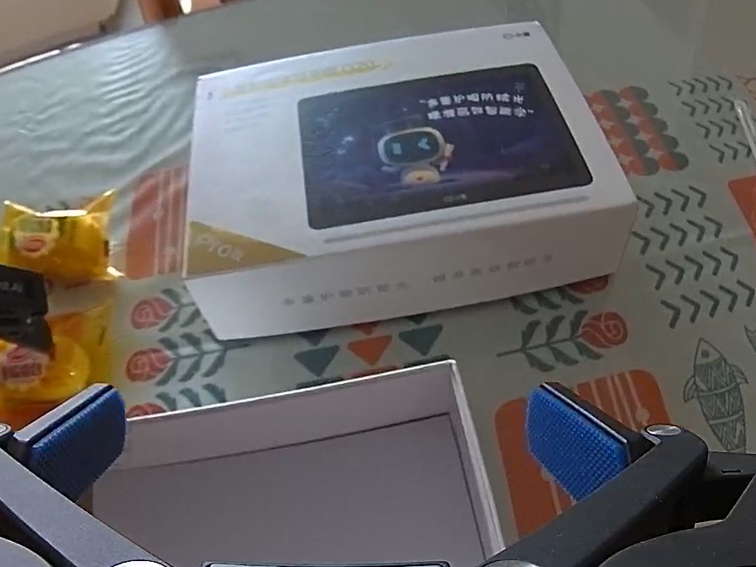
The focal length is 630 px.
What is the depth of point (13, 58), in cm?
204.3
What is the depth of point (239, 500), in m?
0.316
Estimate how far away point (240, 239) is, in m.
0.339
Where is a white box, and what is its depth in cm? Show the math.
Pixel: (375, 181)
Endpoints: (187, 211), (607, 145)
Size in pixels = √((607 - 187)² + (211 - 145)²) = 425 px
Physical size ≈ 24.6 cm
Distance from the camera = focal length · physical size / size in pixels = 630 · 24.6 / 425 = 36.5 cm
